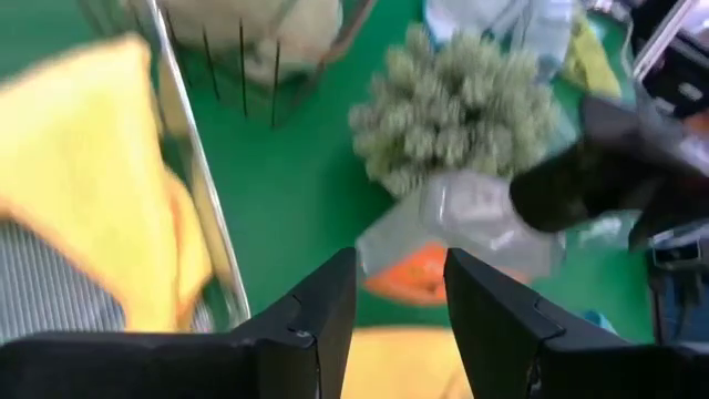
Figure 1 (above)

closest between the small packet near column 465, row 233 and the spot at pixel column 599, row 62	the small packet near column 465, row 233
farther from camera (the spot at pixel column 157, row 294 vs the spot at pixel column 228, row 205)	the spot at pixel column 228, row 205
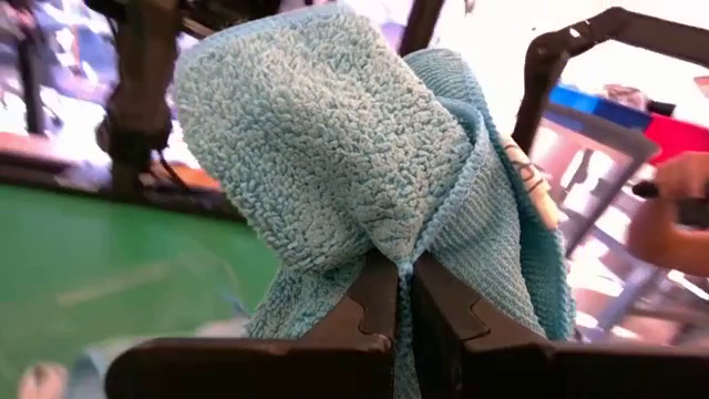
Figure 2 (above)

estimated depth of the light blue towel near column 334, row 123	95 millimeters
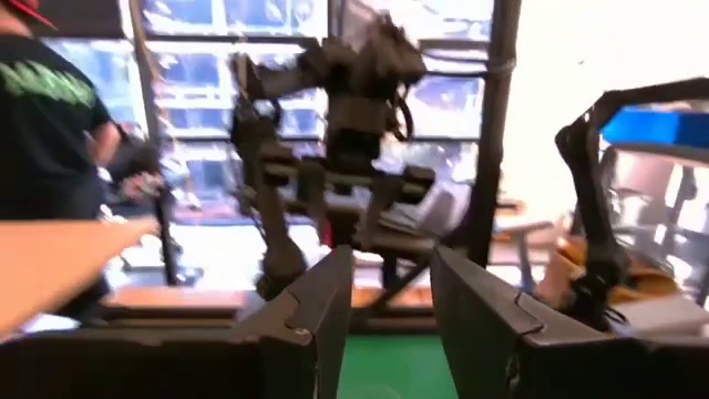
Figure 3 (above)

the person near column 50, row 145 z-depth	1183 millimeters
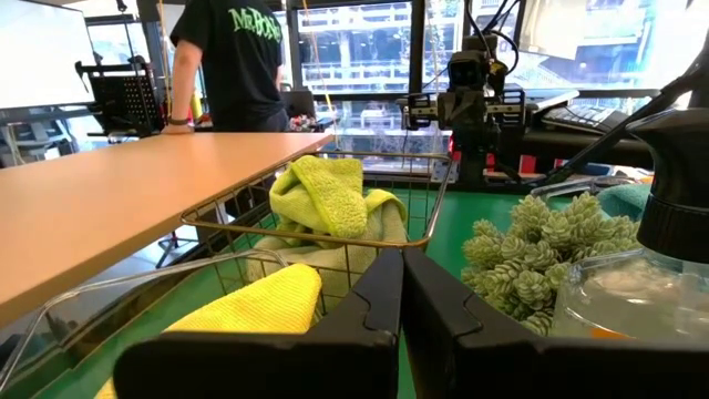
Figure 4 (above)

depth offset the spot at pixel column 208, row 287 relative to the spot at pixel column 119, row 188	-362 millimeters
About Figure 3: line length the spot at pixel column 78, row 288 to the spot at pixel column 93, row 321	206 millimeters
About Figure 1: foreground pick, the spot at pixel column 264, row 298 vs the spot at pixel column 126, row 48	the spot at pixel column 126, row 48
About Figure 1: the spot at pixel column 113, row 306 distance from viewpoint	233 millimeters
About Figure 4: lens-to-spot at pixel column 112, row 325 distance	363 millimeters
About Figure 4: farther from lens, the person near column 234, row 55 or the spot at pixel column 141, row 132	the spot at pixel column 141, row 132
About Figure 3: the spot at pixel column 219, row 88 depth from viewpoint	3048 millimeters
